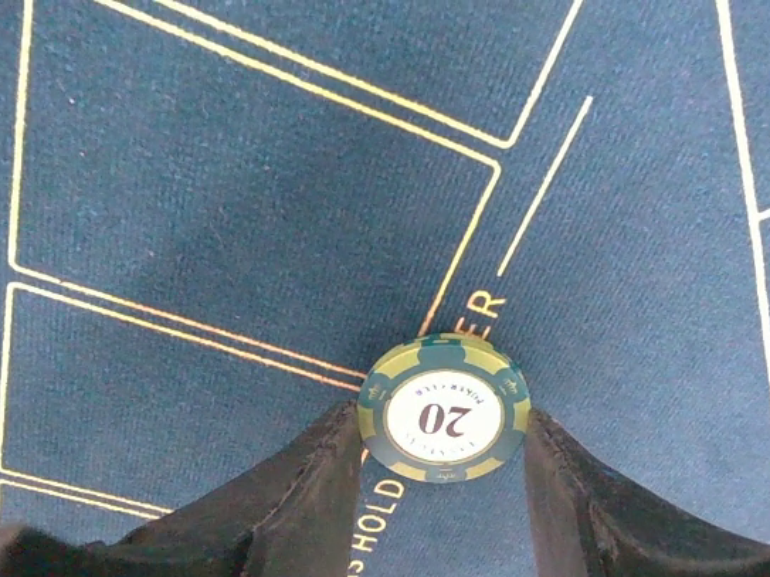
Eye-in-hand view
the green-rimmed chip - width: 4 centimetres.
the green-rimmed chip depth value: 14 centimetres.
